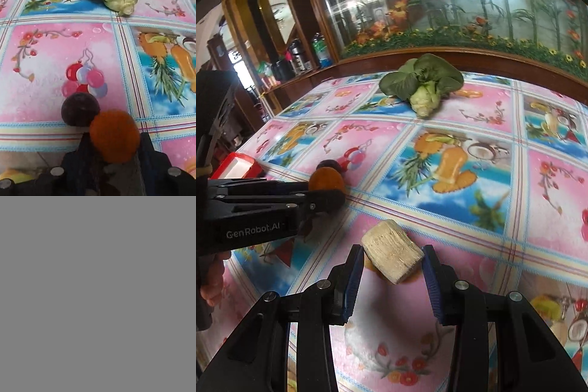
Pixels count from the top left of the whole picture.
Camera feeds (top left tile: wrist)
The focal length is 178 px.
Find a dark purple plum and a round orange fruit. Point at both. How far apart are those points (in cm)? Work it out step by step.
Dark purple plum: at (80, 108), depth ≈ 11.8 cm
Round orange fruit: at (114, 136), depth ≈ 10.1 cm
Offset across the image ≈ 2.8 cm
Depth offset = 11.8 - 10.1 = 1.7 cm
Straight-line distance = sqrt(offset across the image^2 + depth offset^2) = sqrt(2.8^2 + 1.7^2) = 3.3 cm
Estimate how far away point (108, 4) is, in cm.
21.3
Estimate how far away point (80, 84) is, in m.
0.153
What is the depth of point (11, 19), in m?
0.187
